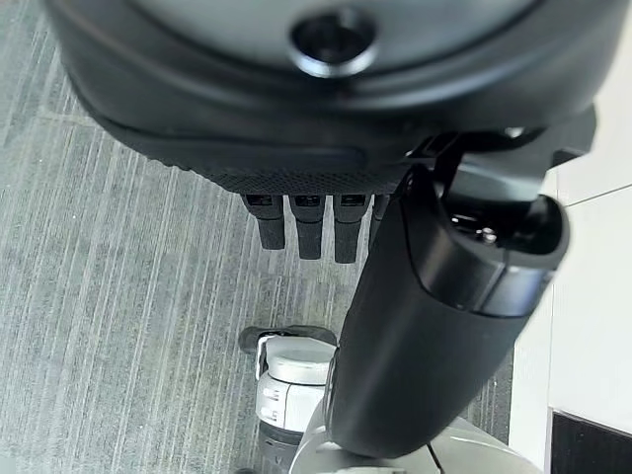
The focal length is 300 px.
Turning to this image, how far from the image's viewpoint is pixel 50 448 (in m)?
0.502

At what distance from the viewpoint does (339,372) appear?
0.265ft

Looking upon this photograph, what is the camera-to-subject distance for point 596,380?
0.491 meters

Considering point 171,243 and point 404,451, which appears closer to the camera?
point 404,451

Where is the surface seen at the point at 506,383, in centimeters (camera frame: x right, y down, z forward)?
(38.6, 29.4, 65.9)

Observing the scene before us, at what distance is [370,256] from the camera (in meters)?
0.067

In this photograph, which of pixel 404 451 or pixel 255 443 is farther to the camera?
pixel 255 443

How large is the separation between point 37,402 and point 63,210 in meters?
0.334

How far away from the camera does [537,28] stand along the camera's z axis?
0.041 meters

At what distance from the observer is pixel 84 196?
1.765 ft

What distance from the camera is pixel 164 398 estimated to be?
53.5 cm

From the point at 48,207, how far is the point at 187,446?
492mm

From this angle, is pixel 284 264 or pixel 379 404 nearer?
pixel 379 404

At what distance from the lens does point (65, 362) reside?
1.691 ft

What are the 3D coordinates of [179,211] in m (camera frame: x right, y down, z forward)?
(-0.284, -0.072, 0.561)

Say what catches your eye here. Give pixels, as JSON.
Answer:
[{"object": "grey striped floor", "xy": [118, 326]}]

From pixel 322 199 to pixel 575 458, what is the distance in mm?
666

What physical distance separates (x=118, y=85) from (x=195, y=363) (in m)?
0.590
